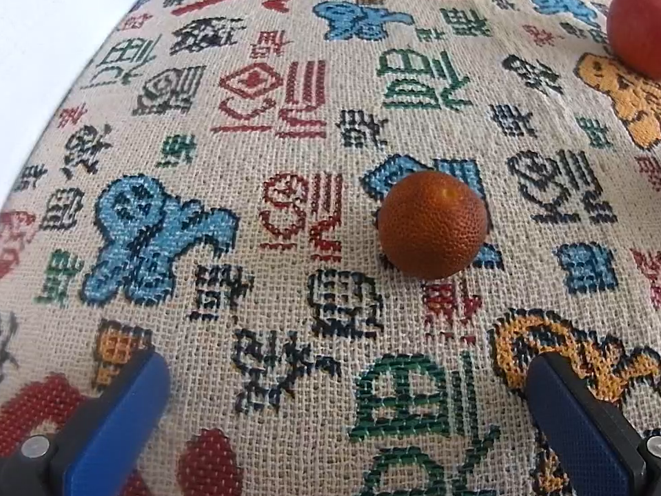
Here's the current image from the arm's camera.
**Hey, could you tell me where the small orange tangerine sits relative to the gripper camera? Give me x, y, z in cm, with the axes defined as x right, y down, z forward.**
(2.2, -0.3, 10.9)

**camera frame is x right, y down, z forward. where is the red apple, in cm?**
(17.7, -11.7, 17.8)

